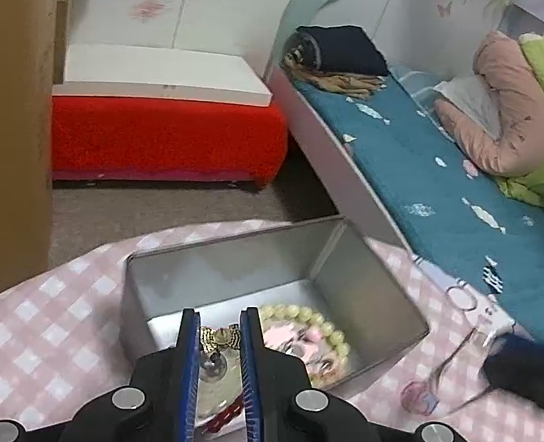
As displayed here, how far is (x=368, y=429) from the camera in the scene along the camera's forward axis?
7.2cm

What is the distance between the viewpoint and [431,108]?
1.557 meters

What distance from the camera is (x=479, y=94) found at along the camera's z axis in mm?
1403

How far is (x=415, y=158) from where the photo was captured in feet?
4.014

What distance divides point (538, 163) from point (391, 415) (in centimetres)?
135.2

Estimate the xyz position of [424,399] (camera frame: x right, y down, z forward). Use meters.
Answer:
(0.113, 0.126, 0.262)

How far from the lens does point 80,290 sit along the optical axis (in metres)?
0.238

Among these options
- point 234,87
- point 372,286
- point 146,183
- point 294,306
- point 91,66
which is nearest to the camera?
point 372,286

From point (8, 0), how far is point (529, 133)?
149.4 centimetres

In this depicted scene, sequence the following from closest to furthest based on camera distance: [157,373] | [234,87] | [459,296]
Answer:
[157,373]
[459,296]
[234,87]

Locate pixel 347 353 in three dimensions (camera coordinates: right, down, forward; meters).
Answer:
(0.053, 0.089, 0.265)

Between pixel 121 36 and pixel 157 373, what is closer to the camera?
pixel 157 373

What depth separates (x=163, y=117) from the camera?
1141 millimetres

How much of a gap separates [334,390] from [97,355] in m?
0.133

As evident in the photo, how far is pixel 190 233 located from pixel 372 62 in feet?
4.231

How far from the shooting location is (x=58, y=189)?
122.1 cm

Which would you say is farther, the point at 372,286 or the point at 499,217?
the point at 499,217

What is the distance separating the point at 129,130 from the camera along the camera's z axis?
44.52 inches

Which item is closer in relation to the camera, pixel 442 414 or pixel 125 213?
pixel 442 414

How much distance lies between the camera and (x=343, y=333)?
0.278 meters

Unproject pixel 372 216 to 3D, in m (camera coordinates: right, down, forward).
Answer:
(0.260, -0.012, 1.044)

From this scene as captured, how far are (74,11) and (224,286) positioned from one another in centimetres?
130.6

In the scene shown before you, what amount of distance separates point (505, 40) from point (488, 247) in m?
0.887
